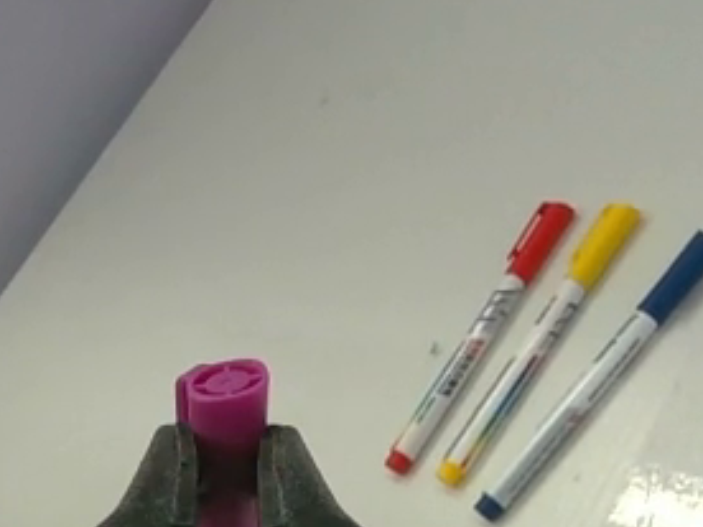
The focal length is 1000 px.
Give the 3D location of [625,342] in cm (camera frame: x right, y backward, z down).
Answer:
(10.4, -39.5, 3.1)

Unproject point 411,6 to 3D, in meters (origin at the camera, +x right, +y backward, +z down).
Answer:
(0.036, -0.663, -0.163)

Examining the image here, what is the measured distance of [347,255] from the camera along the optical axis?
1.769ft

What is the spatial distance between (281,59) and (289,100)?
5.6cm

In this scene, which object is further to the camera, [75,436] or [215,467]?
[75,436]

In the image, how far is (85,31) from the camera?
818 mm

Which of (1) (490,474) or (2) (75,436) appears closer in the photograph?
(1) (490,474)

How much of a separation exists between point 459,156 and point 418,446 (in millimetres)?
177

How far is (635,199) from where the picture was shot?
0.450 m

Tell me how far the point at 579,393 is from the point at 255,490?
0.931ft

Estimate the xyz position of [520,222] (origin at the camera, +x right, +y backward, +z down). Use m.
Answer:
(0.078, -0.482, -0.018)

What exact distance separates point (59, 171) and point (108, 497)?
1.216ft

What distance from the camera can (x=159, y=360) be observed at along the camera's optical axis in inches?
22.81

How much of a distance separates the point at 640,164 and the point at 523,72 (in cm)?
11.2

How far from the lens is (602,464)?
1.232 feet

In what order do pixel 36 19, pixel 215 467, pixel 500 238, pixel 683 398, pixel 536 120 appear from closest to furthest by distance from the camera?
pixel 215 467 → pixel 683 398 → pixel 500 238 → pixel 536 120 → pixel 36 19

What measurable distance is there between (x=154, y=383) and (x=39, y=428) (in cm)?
9.9

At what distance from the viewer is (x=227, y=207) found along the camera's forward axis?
2.103 ft

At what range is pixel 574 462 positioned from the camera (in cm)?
38.3

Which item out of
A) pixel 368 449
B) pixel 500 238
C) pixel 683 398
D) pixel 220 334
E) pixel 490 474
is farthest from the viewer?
pixel 220 334

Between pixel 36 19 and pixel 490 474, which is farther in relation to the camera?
pixel 36 19

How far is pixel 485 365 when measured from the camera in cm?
43.9

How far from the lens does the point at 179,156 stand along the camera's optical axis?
0.724 m
